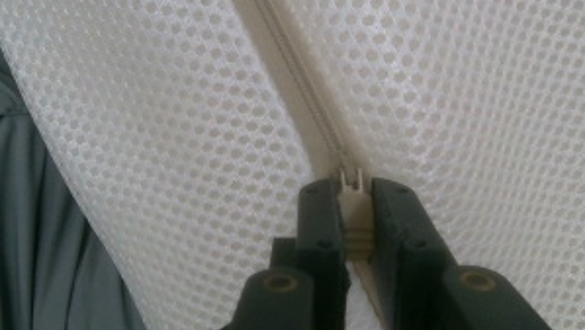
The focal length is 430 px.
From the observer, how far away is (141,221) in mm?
105

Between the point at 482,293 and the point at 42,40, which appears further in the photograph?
the point at 42,40

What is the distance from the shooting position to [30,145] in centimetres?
23.3

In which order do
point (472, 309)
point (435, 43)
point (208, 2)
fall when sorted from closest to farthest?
point (472, 309) → point (208, 2) → point (435, 43)

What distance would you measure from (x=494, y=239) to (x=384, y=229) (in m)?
0.04

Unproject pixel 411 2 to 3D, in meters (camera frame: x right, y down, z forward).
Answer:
(0.032, -0.044, 0.114)

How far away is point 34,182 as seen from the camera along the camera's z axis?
231 millimetres

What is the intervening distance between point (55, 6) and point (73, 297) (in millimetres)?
174

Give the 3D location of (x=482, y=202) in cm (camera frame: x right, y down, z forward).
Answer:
(4.9, 1.0, 10.6)

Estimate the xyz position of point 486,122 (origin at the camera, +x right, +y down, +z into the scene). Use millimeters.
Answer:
(51, -11, 110)

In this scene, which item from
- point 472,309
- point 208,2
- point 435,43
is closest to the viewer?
point 472,309

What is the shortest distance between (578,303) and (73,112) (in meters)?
0.14

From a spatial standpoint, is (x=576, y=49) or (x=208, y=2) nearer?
(x=208, y=2)

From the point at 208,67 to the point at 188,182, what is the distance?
2.6 centimetres

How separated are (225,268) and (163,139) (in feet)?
0.11

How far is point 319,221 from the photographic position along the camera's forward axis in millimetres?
78

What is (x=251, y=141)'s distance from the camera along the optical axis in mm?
95

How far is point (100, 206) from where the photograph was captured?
0.11 metres

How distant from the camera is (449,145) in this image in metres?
0.11

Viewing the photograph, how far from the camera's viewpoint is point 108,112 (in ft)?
0.34

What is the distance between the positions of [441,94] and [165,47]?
74 mm

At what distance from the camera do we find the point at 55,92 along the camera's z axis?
108mm

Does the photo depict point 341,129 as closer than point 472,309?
No
